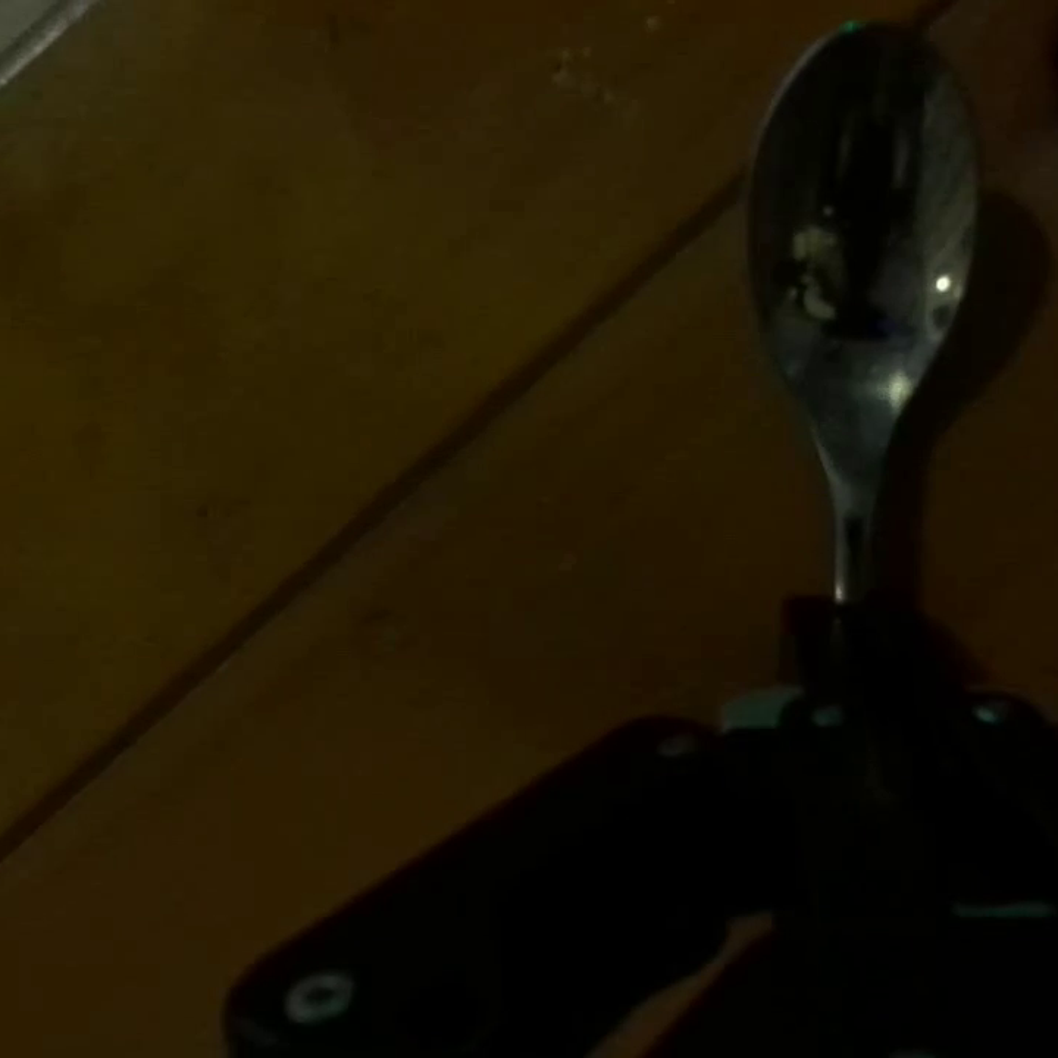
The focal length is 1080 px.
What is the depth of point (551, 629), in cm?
17.1
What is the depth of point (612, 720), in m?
0.174
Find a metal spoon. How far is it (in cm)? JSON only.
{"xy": [866, 178], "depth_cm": 15.4}
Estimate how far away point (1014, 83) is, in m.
0.166
